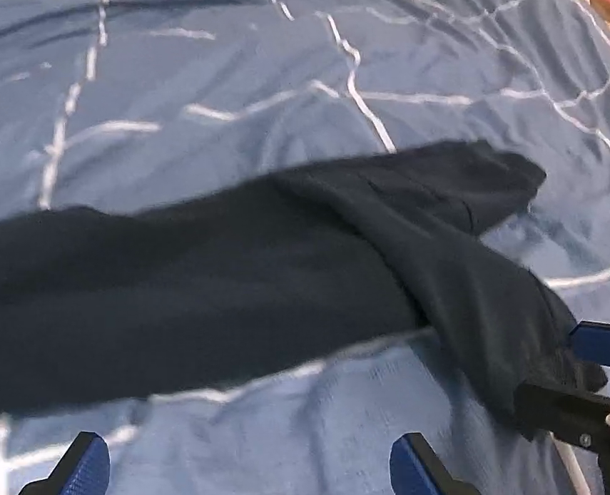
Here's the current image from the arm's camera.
**Pixel (x=444, y=231) and pixel (x=217, y=299): which is further from the camera?
1) pixel (x=217, y=299)
2) pixel (x=444, y=231)**
2

**Which of the two, pixel (x=404, y=188) or pixel (x=409, y=310), is further from the camera?
1) pixel (x=409, y=310)
2) pixel (x=404, y=188)**
2

**Give me the range from the camera to pixel (x=173, y=227).
1) 69.7 cm
2) 44.0 cm
3) 17.6 cm
4) 27.8 cm**
4

